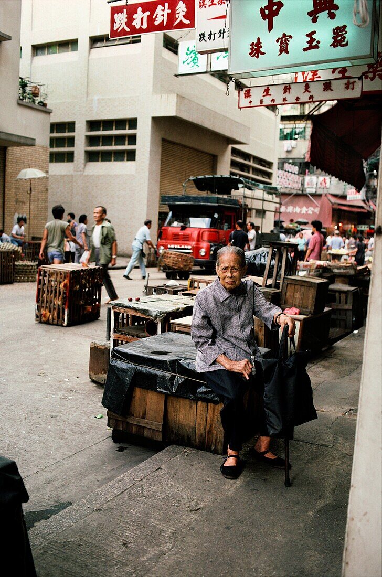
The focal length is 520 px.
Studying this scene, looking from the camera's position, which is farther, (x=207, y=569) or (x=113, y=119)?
(x=113, y=119)

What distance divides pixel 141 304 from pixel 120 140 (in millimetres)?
19342

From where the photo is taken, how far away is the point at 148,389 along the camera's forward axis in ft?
13.4

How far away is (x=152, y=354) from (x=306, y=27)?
3.17 meters

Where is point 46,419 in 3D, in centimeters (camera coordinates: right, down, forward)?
(-137, 124, 492)

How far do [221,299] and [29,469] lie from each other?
1.98m

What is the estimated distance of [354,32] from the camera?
4578 millimetres

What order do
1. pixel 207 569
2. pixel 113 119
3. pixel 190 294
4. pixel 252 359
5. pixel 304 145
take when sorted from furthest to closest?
pixel 304 145 > pixel 113 119 > pixel 190 294 > pixel 252 359 > pixel 207 569

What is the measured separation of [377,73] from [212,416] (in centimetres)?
543

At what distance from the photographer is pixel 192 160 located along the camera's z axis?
87.5 ft

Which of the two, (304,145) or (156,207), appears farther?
(304,145)

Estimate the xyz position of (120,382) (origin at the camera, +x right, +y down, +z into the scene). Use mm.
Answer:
(-566, 757, 4184)

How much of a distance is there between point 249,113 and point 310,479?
99.5 ft

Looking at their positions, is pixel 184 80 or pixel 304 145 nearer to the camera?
pixel 184 80

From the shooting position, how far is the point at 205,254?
17328 millimetres

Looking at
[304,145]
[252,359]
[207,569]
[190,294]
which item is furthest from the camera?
[304,145]

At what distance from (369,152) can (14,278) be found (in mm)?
9485

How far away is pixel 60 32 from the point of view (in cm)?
2423

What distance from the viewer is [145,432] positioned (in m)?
4.14

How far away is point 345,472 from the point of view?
372 cm

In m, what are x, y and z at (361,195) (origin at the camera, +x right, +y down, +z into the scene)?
(7.99, -4.37, 24.30)

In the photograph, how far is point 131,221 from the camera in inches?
920

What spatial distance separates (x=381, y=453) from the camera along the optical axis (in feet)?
6.86
